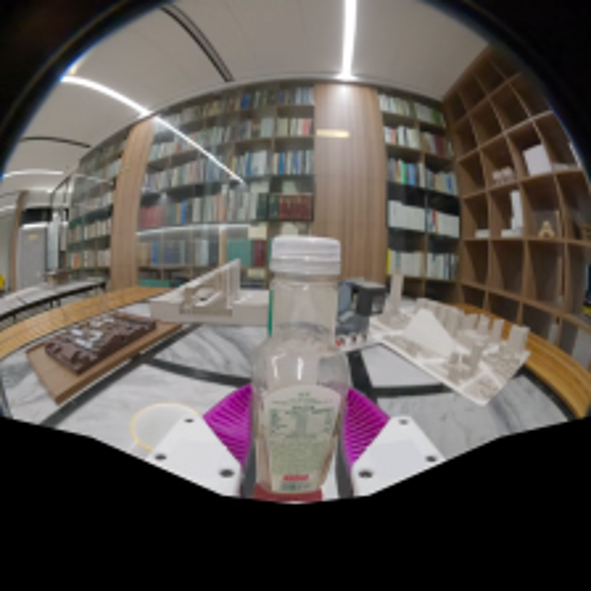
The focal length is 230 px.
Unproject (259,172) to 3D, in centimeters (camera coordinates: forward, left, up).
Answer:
(216.9, 37.8, 128.3)

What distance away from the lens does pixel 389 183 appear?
2.112 m

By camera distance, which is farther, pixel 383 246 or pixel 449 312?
pixel 383 246

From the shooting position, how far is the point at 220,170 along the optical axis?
86.35 inches

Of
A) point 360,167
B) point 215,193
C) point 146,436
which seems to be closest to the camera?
point 146,436

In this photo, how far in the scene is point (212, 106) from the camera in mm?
2034

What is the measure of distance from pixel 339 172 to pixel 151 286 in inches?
105.03

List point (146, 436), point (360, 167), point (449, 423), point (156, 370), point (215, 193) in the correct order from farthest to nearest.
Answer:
point (215, 193)
point (360, 167)
point (156, 370)
point (449, 423)
point (146, 436)

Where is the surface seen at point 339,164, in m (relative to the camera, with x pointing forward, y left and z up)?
(2.065, -0.442, 1.328)

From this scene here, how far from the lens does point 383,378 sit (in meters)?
0.523

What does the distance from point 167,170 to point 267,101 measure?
149.0cm

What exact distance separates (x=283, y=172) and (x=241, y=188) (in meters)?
0.484

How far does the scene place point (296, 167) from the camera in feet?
6.992

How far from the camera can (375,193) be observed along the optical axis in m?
2.074

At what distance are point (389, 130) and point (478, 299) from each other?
2180 mm

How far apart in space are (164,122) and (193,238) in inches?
76.81

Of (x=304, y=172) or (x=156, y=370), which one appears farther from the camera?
(x=304, y=172)

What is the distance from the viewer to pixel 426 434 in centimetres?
30.8

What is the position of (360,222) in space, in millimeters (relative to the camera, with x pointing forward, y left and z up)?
(2141, -634, 709)

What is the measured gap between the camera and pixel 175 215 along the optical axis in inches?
92.23

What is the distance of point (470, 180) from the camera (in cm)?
183.5

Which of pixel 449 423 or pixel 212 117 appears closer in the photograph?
pixel 449 423

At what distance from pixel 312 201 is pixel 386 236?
81.8cm
